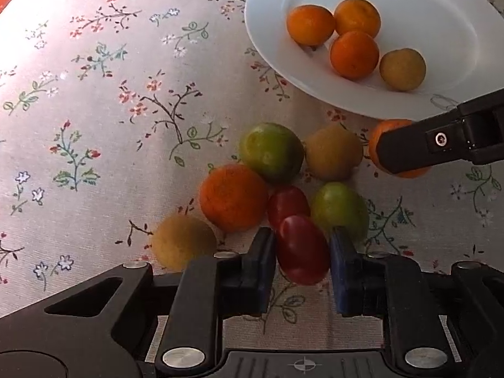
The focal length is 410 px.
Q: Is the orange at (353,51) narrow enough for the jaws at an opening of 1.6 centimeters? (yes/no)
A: no
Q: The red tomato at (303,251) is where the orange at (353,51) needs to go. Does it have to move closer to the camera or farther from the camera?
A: closer
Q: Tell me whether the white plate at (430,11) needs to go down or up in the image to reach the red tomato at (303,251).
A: down
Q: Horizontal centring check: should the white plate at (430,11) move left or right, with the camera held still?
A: left
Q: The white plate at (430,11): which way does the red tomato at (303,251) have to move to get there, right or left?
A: right
